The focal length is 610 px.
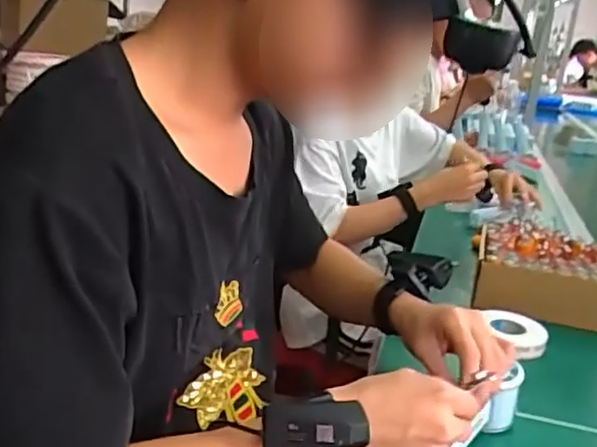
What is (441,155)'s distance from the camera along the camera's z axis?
1512 mm

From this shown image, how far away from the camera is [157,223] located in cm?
45.2

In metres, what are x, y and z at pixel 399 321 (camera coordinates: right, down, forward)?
(0.100, 0.097, 0.607)

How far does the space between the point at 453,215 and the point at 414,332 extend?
0.76m

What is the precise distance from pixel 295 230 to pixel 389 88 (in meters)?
0.30

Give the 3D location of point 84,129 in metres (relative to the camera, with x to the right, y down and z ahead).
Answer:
(-0.138, -0.061, 0.396)

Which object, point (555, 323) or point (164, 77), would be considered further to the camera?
point (555, 323)

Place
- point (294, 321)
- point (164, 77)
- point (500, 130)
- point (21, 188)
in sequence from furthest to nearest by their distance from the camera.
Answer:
point (500, 130)
point (294, 321)
point (164, 77)
point (21, 188)

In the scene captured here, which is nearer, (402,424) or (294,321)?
(402,424)

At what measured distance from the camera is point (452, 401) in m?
0.46

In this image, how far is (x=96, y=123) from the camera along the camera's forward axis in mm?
403

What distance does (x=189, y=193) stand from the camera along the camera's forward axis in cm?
47.0

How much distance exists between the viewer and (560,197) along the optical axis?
72.08 inches

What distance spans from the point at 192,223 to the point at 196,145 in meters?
0.07

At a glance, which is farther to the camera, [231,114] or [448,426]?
[231,114]

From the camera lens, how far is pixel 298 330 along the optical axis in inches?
49.50

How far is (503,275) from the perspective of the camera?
831 mm

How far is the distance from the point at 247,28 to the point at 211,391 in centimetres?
31.0

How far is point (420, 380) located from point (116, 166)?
0.889ft

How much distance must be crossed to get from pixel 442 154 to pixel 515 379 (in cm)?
100.2

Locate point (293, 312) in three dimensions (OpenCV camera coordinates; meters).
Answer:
(-0.011, 0.181, 1.236)

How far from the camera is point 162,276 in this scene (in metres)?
0.46

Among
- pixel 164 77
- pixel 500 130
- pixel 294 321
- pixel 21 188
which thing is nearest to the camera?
pixel 21 188
